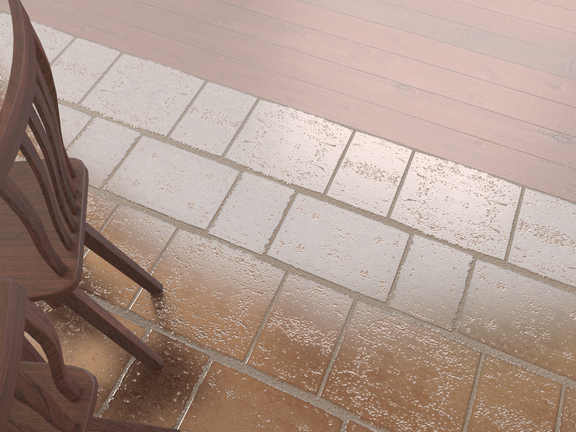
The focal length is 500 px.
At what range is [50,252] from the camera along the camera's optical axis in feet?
3.43

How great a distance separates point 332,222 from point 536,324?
90cm

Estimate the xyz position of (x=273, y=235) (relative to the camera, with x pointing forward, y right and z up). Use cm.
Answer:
(216, -6, -8)

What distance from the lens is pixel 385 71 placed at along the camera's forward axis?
264 cm

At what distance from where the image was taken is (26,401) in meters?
0.67

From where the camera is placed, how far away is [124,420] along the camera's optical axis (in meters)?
1.79

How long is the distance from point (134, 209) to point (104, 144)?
42 cm

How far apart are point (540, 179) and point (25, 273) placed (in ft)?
7.00

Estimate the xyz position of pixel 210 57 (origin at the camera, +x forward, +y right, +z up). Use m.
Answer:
(2.69, -0.42, 0.85)

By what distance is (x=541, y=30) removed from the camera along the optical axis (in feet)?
9.18

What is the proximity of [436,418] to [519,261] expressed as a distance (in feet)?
2.48

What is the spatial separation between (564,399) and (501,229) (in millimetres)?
709

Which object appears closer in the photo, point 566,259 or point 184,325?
point 184,325

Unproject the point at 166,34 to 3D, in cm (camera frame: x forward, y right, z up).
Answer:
(278, -68, 101)

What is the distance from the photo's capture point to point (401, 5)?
2.90 m

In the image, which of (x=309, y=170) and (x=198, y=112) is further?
(x=198, y=112)

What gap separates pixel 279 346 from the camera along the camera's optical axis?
6.29 ft

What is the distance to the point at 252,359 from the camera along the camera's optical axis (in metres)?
1.89

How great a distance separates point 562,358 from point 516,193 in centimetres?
74

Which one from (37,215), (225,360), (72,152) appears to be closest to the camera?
(37,215)

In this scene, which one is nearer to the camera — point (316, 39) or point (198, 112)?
point (198, 112)

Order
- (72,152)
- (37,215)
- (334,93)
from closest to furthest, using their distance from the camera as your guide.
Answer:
(37,215) → (72,152) → (334,93)

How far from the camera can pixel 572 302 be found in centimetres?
201
